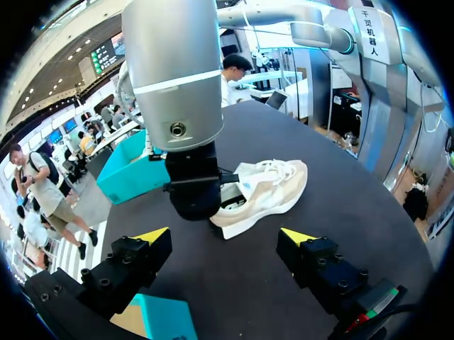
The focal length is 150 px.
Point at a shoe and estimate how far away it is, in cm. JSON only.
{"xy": [270, 187], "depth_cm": 28.8}
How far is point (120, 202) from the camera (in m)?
0.52
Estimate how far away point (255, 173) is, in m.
0.33
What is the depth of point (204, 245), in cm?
32.8
